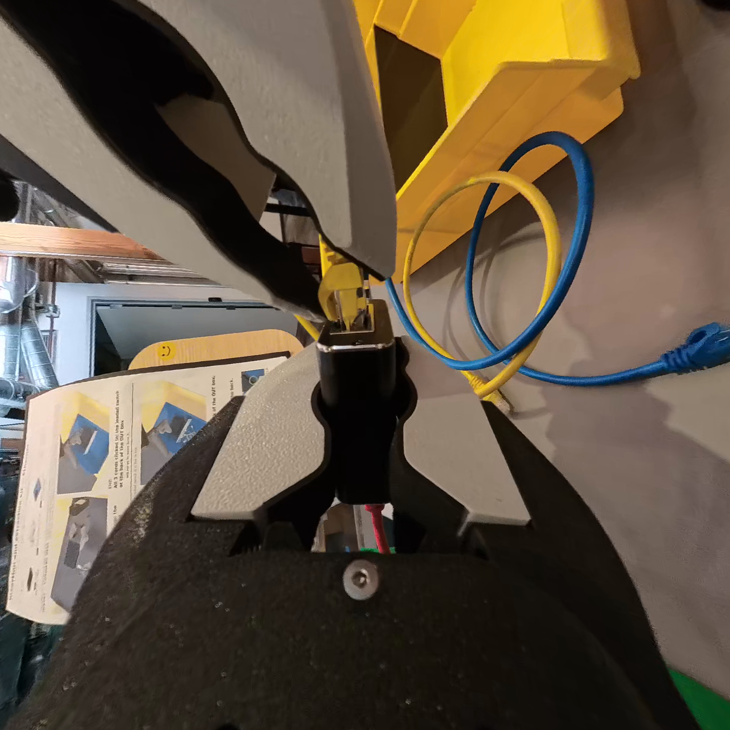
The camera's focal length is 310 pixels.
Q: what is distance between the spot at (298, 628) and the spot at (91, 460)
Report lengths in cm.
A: 48.1
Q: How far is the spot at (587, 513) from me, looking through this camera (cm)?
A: 6.4
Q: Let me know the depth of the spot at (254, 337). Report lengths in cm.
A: 41.4
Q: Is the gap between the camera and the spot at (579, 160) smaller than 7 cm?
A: No
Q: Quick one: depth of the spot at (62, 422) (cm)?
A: 40.3
